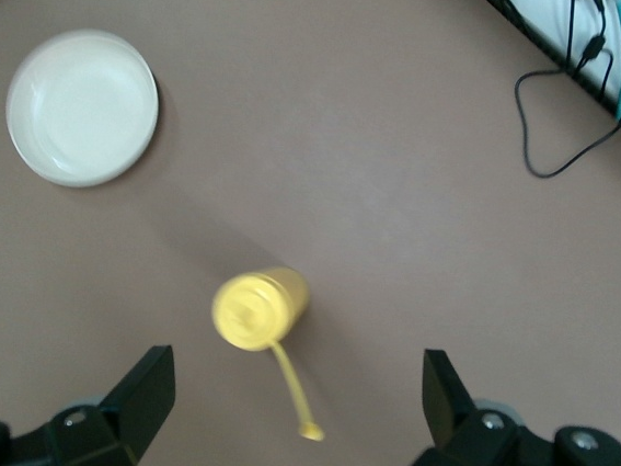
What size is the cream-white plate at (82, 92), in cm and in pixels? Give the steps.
Actual size ~ 19.9 cm
Edges: (13, 142), (151, 73)
Size in the image = sqrt((151 - 13)**2 + (142 - 73)**2) = 154 px
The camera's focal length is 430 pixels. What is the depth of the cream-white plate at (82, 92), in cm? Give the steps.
Distance = focal length * actual size / size in the image = 430 * 19.9 / 154 = 55.6 cm
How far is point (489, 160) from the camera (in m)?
0.524
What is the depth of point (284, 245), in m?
0.529
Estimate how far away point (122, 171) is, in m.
0.537
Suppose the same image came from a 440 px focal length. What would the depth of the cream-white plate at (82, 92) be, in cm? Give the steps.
Distance = focal length * actual size / size in the image = 440 * 19.9 / 154 = 56.9 cm
